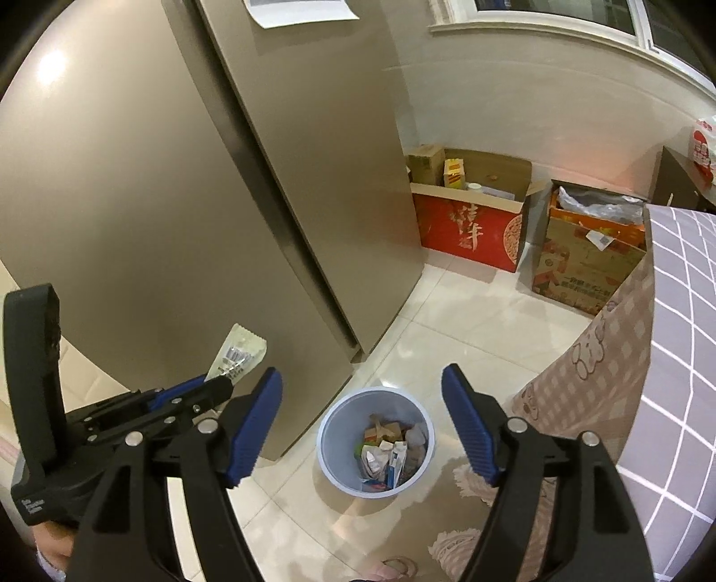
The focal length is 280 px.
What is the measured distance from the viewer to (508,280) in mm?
975

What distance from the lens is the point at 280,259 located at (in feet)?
1.742

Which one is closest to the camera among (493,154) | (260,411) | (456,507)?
(260,411)

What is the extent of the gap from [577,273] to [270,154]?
94.6cm

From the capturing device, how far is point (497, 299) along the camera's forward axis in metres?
0.935

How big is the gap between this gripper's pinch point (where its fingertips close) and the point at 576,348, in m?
0.232

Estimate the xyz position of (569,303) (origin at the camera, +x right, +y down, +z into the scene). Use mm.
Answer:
(775, 15, 804)

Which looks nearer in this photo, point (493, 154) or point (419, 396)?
point (419, 396)

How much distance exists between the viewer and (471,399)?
87mm

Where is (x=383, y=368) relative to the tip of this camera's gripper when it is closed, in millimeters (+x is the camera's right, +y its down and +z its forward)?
(79, 192, 772)

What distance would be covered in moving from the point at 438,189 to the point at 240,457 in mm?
1013

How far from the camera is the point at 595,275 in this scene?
25.79 inches

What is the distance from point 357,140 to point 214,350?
0.561 meters

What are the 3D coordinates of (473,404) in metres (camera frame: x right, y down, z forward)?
(0.039, 0.036, 0.084)

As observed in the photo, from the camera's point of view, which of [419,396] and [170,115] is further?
[419,396]

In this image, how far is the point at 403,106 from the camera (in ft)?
3.107

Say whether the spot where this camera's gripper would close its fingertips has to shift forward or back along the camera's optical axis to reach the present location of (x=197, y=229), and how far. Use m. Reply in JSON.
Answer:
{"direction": "forward", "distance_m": 0.245}

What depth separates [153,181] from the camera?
0.944 ft

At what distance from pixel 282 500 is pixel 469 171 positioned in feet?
4.553

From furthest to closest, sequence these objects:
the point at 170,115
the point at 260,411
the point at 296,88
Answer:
the point at 296,88, the point at 170,115, the point at 260,411

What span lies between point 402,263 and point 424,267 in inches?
9.64

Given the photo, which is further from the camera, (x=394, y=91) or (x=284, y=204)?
(x=394, y=91)

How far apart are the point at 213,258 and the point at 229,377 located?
295mm

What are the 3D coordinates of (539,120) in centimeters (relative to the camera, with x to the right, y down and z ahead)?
(62.4, -62.3, 65.3)

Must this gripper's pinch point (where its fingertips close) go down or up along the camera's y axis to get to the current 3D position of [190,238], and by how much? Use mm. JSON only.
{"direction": "up", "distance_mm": 133}

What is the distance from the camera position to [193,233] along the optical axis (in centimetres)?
37.1

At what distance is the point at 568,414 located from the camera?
8.52 inches
